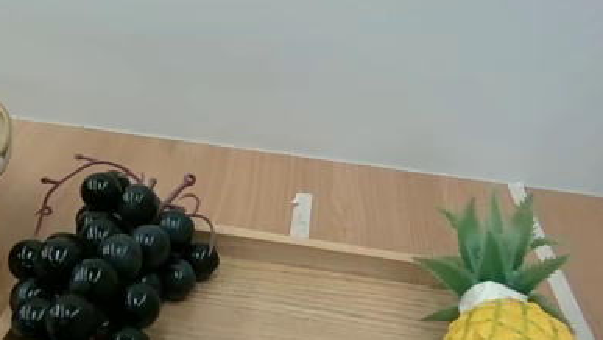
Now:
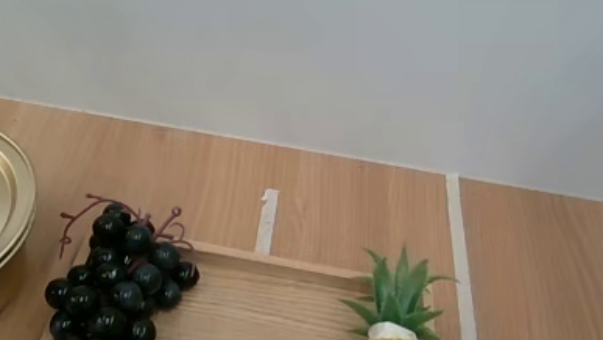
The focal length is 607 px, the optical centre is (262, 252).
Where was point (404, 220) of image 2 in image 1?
hidden
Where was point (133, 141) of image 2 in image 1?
[138, 151]
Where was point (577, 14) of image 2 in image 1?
out of view
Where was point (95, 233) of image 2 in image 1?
[84, 197]
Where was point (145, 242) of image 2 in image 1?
[148, 205]
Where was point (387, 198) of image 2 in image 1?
[443, 204]
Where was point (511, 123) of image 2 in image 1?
[583, 109]
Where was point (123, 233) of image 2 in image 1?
[120, 194]
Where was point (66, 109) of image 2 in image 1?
[62, 125]
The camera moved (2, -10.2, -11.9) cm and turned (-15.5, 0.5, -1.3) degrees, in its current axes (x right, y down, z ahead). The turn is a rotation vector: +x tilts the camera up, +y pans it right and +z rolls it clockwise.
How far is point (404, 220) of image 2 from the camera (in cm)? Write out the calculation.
Match in image 1: hidden, so can't triangulate
Depth ≈ 52.3 cm
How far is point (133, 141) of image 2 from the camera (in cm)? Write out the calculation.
Match in image 1: (138, 151)
Lens distortion: small
Without the rotation = (138, 151) rotated by (15.5, -0.5, 1.3) degrees = (126, -34)
Disparity in y = -34 - 141 = -175 px
Pixels from centre = -34 - 252 = -286 px
Depth = (focal length · move down - pixels from centre · move ahead) / disparity = (607 · (-10.2) - (-286) · (-11.9)) / (-175) = (-6191.4 - 3403.4) / (-175) = -9594.8 / (-175) = 54.8 cm
